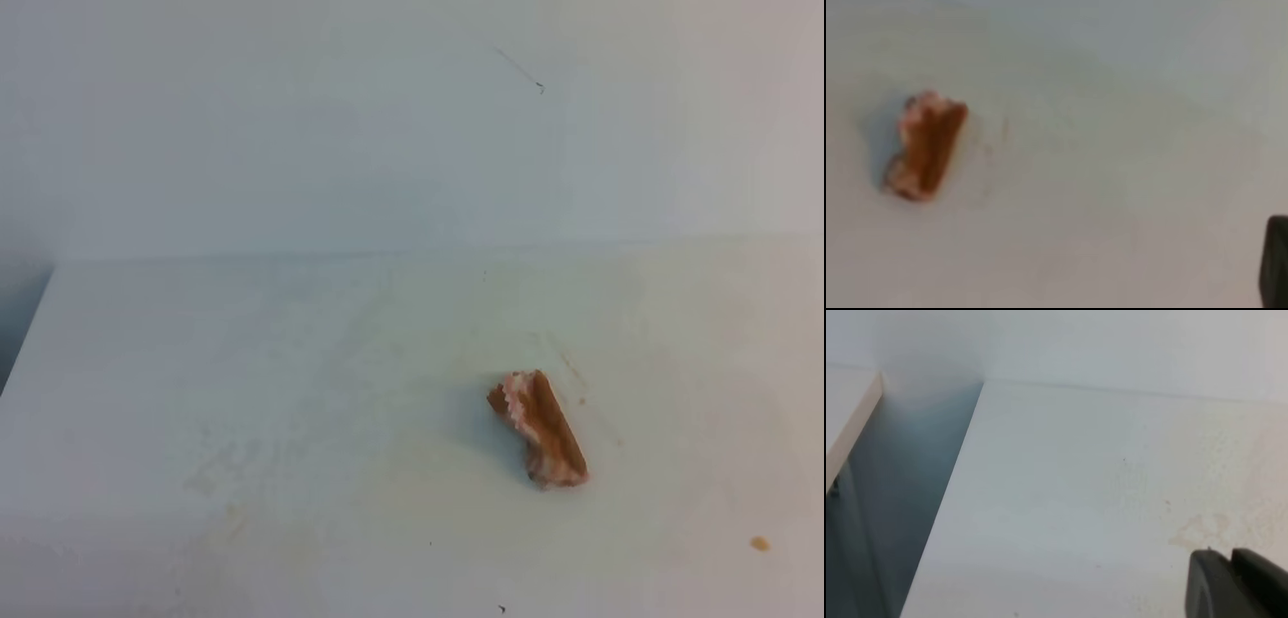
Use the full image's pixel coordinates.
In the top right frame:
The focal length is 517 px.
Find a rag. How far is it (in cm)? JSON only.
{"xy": [924, 146], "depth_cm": 46.4}
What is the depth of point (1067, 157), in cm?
51.8
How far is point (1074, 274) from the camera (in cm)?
42.8
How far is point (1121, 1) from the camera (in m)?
0.603
